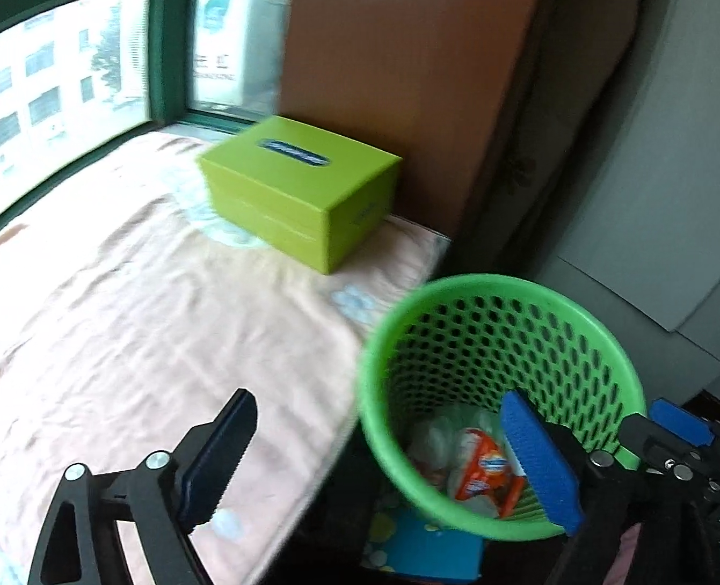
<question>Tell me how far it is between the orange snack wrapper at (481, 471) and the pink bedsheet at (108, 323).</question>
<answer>Roughly 434 mm.</answer>
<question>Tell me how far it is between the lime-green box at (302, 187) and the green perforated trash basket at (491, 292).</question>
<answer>Roughly 227 mm.</answer>
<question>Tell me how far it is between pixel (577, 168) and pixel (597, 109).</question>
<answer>Roughly 140 mm.</answer>
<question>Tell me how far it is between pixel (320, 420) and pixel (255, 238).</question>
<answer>Roughly 237 mm.</answer>
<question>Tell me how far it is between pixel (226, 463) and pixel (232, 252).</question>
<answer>Roughly 316 mm.</answer>
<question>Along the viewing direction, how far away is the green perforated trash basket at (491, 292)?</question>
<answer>Roughly 343 mm.</answer>
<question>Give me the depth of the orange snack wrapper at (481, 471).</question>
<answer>Roughly 311 mm.</answer>
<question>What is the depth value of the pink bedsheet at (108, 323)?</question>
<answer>Roughly 272 mm.</answer>
